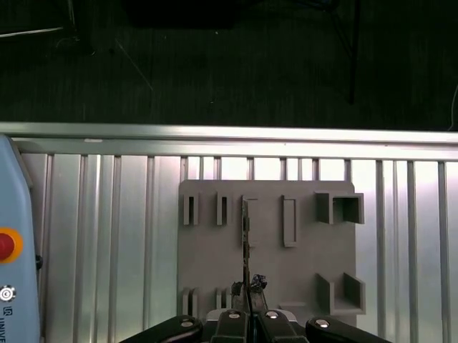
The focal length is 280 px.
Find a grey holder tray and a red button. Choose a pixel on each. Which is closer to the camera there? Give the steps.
Grey holder tray: at (303, 221), depth: about 33.2 cm
Red button: at (7, 242), depth: about 28.0 cm
Comparison: 28.0 < 33.2
Answer: red button
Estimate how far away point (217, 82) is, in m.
1.170
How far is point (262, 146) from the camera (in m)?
0.342
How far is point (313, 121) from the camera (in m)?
1.169
